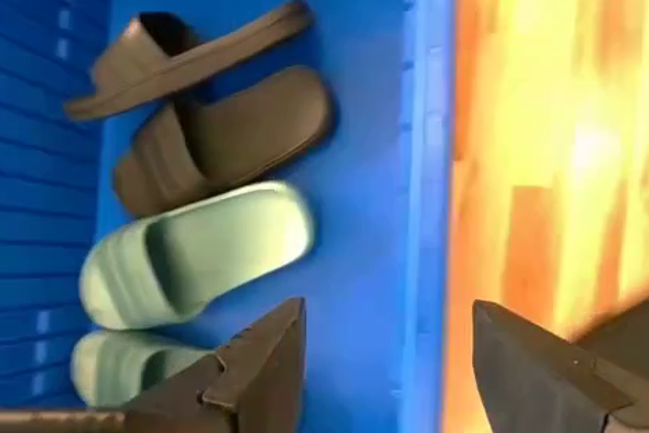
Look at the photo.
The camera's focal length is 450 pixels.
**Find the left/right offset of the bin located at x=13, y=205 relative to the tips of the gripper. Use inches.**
13 left

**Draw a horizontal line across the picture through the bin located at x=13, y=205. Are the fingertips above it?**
no

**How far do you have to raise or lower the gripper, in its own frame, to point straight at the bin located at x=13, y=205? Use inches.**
2 down

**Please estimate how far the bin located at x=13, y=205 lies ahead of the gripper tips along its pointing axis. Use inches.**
12

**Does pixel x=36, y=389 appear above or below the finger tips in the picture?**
below

